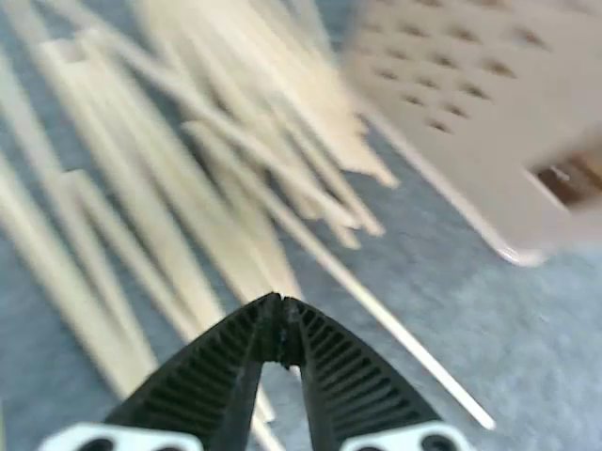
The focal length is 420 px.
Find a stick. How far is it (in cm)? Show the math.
Location: (199, 132)
Opposite edges: (190, 122), (494, 425)
Apparent size = sqrt((494 - 190)^2 + (425 - 122)^2) = 429 px
Real size: about 19.8 cm
Distance from the camera = focal length * real size / apparent size = 420 * 19.8 / 429 = 19.4 cm
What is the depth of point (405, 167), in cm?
21.3
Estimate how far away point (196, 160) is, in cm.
19.5
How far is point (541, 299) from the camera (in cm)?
21.3
